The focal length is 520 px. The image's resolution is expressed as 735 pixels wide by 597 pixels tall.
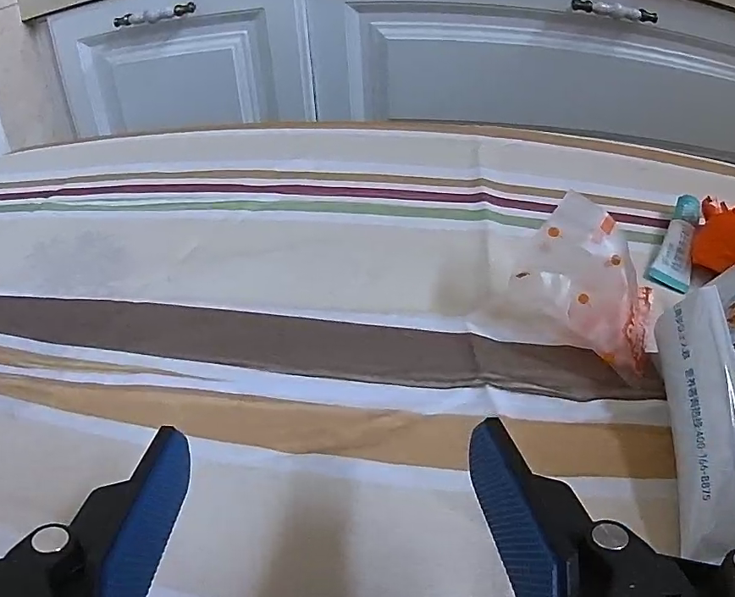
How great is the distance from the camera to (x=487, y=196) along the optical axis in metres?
0.302

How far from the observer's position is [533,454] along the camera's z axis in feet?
0.542

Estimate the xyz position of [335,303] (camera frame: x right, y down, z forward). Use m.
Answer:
(-0.014, 0.002, 0.228)

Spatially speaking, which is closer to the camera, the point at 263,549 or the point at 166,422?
the point at 263,549

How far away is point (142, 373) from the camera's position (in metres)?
0.196

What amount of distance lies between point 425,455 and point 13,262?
267mm

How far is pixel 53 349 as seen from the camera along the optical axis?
0.207 metres

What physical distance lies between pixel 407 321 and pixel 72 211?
247 mm

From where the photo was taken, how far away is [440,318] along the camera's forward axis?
0.219 metres

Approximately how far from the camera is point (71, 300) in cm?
23.5

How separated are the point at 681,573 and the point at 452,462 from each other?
0.099m

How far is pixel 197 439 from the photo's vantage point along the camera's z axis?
0.564 ft

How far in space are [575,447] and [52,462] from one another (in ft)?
0.622

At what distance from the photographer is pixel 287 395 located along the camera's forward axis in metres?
0.189

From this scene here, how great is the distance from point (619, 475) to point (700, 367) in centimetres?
4.7

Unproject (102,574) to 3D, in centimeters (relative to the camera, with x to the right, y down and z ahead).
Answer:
(-4.1, 4.3, 6.5)

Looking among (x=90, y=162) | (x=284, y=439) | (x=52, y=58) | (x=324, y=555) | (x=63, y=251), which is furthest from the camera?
(x=52, y=58)

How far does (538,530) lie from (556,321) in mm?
129

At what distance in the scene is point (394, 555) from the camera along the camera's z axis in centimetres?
14.0

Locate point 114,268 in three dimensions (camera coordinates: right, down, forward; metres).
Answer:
(-0.135, -0.017, 0.256)

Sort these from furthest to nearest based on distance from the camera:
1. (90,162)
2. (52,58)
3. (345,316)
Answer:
(52,58), (90,162), (345,316)

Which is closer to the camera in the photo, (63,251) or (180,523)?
(180,523)
